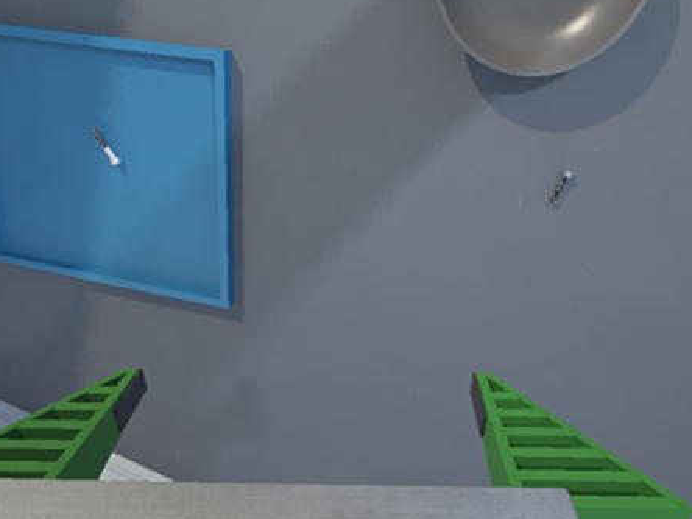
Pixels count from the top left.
left or right from the fingertips to the bolt at pixel 561,184: right
the point at 543,63 horizontal offset from tool tip: right 4.7 in
gripper aim correction toward the point at 142,55: left 6.1 in and up 2.3 in
